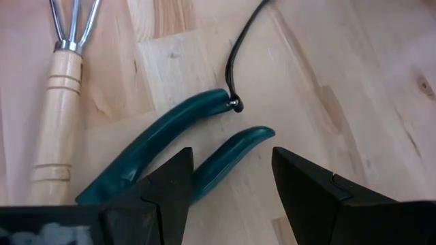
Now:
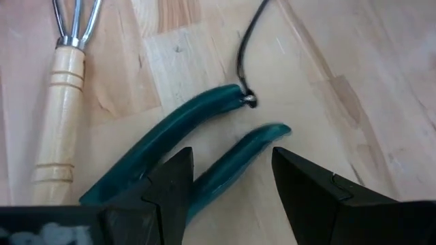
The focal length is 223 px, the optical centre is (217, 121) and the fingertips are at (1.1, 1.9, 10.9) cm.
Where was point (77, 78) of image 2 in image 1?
[74, 82]
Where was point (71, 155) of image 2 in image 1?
[70, 156]
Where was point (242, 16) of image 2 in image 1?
[234, 26]
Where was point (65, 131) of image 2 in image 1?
[63, 132]
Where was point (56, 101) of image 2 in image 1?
[54, 104]
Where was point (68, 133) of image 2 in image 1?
[66, 134]
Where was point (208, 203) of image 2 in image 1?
[196, 201]
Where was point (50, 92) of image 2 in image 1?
[48, 95]
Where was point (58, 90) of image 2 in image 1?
[56, 94]
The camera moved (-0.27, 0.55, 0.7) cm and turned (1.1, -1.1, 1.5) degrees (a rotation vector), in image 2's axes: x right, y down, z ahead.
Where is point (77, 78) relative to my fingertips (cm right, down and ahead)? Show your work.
In image 1: (74, 82)
Lens distortion: small, but there's too little parallax to triangulate reliably
Depth by eye ≈ 12.2 cm
Right of the camera = (x - centre x) * depth / focal length = (77 - 217) * 12.2 / 223 = -7.7 cm
Down from the camera = (y - centre y) * depth / focal length = (78 - 121) * 12.2 / 223 = -2.4 cm
Offset = (right, down, depth) - fingertips = (-7.7, -2.4, 12.2) - (1.1, 1.9, 10.9) = (-8.8, -4.3, 1.3) cm
Would closing now pinch that exact spot? no
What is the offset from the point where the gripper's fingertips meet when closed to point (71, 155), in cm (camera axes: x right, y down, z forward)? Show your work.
In image 1: (70, 156)
Lens distortion: small
Corrected for the turn = (70, 156) rotated by (-1.1, 1.1, -1.5) degrees = (77, 164)
Shift in y = 164 - 155 = 9 px, too small to triangulate
Depth by eye ≈ 11.0 cm
Right of the camera = (x - centre x) * depth / focal length = (71 - 217) * 11.0 / 223 = -7.2 cm
Down from the camera = (y - centre y) * depth / focal length = (155 - 121) * 11.0 / 223 = 1.7 cm
Offset = (right, down, depth) - fingertips = (-7.2, 1.7, 11.0) - (1.1, 1.9, 10.9) = (-8.3, -0.2, 0.1) cm
Would closing now pinch that exact spot? no
